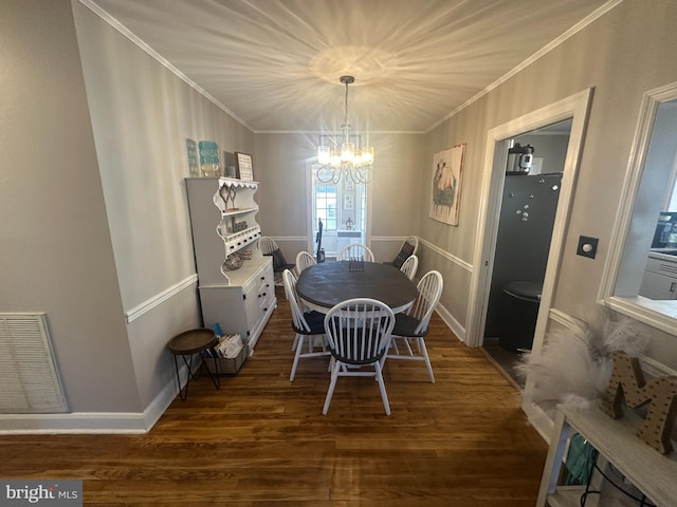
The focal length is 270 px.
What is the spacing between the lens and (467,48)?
5.70 ft

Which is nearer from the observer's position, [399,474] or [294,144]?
[399,474]

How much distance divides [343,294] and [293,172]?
301cm

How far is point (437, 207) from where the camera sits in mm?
3699

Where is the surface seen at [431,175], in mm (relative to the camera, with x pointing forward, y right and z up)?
(4062, 1406, 1181)

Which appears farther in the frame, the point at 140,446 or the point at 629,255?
the point at 140,446

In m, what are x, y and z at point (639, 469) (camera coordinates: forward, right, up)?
(0.89, 1.00, -0.72)

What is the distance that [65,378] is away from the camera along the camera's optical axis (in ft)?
5.59

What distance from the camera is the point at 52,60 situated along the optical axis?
132cm

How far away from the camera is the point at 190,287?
2.32 m

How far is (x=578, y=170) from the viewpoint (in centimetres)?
153

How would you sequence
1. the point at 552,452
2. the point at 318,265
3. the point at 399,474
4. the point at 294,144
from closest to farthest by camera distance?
1. the point at 552,452
2. the point at 399,474
3. the point at 318,265
4. the point at 294,144

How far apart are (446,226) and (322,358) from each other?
7.30 feet

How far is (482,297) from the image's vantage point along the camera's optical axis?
8.80ft

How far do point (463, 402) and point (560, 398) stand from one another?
0.91 meters

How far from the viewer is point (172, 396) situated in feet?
6.79

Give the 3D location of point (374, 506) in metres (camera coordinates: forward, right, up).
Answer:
(1.37, 0.19, -1.30)

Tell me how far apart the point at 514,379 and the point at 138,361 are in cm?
289

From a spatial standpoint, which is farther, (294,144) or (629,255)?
(294,144)

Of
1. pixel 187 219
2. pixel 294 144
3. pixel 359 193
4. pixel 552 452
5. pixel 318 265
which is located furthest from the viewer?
pixel 359 193

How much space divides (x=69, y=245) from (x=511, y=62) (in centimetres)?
311

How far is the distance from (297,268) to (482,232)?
1.89 metres

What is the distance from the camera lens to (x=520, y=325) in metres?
2.58
